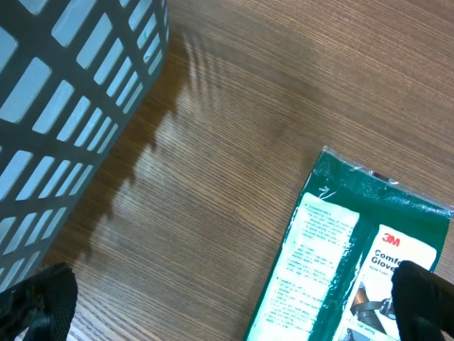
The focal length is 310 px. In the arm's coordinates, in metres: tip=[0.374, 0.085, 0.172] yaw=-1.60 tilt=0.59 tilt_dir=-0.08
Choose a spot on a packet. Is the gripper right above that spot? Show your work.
Packet: at (366, 225)
Where the gripper would land: (228, 236)
Gap right in the image ≈ 0.122 m
Gap up in the image ≈ 0.012 m
Image right, in the arm's axes = (cos(yaw), sin(yaw)) = (cos(-1.60), sin(-1.60)) = (-0.029, -1.000)
Image up, in the arm's axes = (-sin(yaw), cos(yaw)) = (1.000, -0.029)
Move = gap right * image right + gap up * image up = 0.122 * (-0.029, -1.000) + 0.012 * (1.000, -0.029) = (0.008, -0.122) m
New position = tip + move = (0.374, 0.085) + (0.008, -0.122) = (0.382, -0.037) m
Distance to move = sqrt(0.008^2 + (-0.122)^2) = 0.122 m
Lined up (within 0.02 m)? 0.122 >= 0.02, so no
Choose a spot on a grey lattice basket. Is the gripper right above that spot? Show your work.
Grey lattice basket: at (47, 64)
Where the gripper would land: (228, 236)
Gap right in the image ≈ -0.075 m
Gap up in the image ≈ 0.078 m
Image right, in the arm's axes = (cos(yaw), sin(yaw)) = (cos(-1.60), sin(-1.60)) = (-0.029, -1.000)
Image up, in the arm's axes = (-sin(yaw), cos(yaw)) = (1.000, -0.029)
Move = gap right * image right + gap up * image up = -0.075 * (-0.029, -1.000) + 0.078 * (1.000, -0.029) = (0.080, 0.073) m
New position = tip + move = (0.374, 0.085) + (0.080, 0.073) = (0.454, 0.158) m
Distance to move = sqrt(0.080^2 + 0.073^2) = 0.108 m
Lined up (within 0.02 m)? 0.108 >= 0.02, so no
